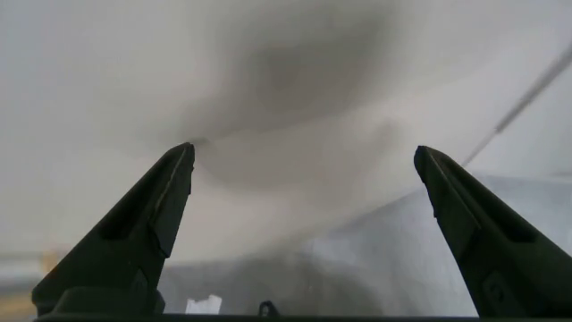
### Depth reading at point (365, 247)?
68.9 cm

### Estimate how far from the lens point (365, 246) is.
68.9 cm

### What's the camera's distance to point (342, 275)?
68.9 cm

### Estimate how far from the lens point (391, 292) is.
64.6 cm

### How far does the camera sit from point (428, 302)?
61.9 cm

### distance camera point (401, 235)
67.1 cm

